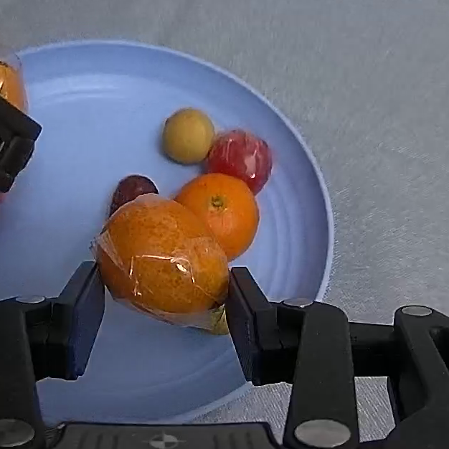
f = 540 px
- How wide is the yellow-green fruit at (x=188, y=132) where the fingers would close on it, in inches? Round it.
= 1
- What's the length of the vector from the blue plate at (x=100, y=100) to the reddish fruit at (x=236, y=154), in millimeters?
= 82
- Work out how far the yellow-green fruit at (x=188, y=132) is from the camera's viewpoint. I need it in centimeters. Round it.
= 26
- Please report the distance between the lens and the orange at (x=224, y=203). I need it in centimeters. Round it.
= 22
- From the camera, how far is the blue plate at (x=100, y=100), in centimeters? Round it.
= 28
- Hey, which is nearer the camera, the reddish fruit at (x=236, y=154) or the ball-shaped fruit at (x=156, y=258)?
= ball-shaped fruit
